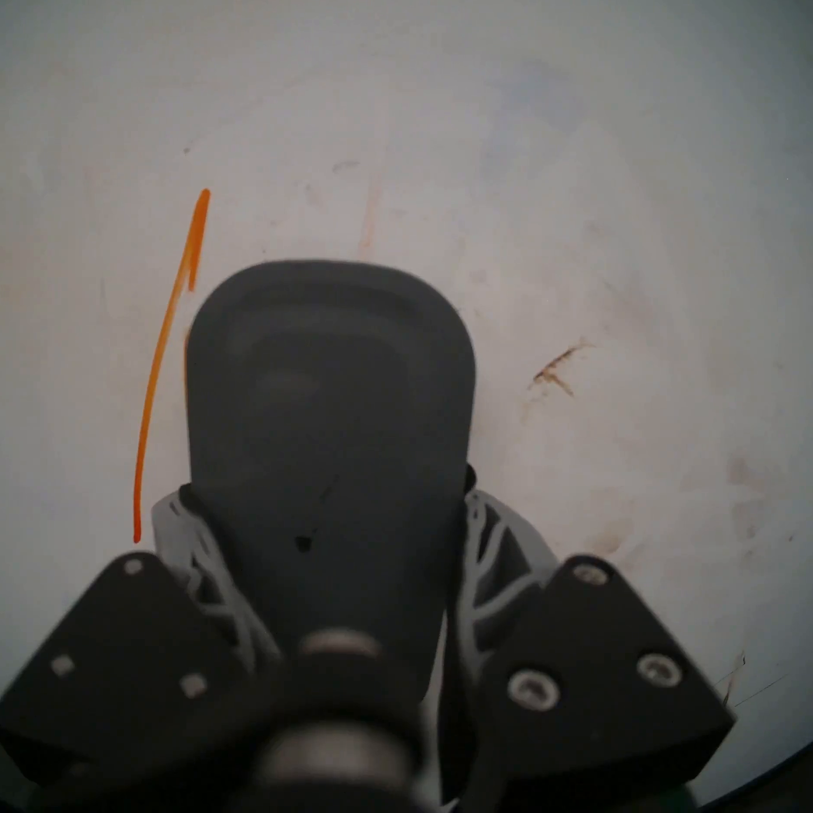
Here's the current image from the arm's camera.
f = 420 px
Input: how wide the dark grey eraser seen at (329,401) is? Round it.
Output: 6 centimetres
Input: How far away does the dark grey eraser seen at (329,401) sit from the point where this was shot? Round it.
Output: 9 centimetres
